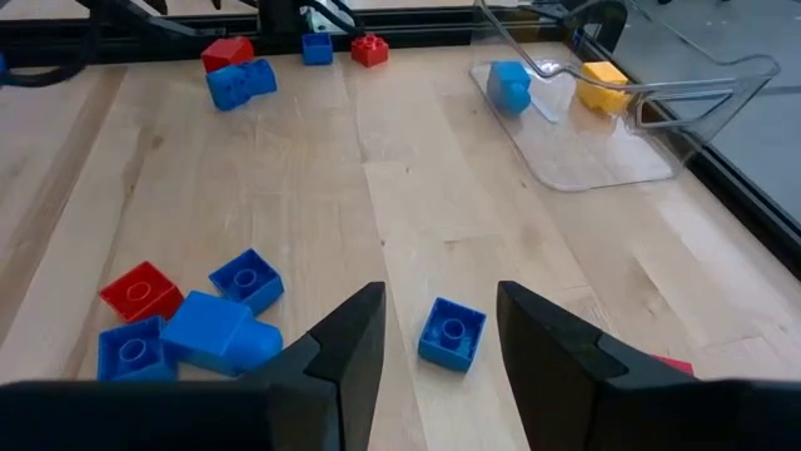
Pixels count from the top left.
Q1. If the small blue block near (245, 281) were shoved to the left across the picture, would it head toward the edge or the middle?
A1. The edge

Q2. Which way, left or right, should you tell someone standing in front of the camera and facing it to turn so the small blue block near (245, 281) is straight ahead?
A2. Right

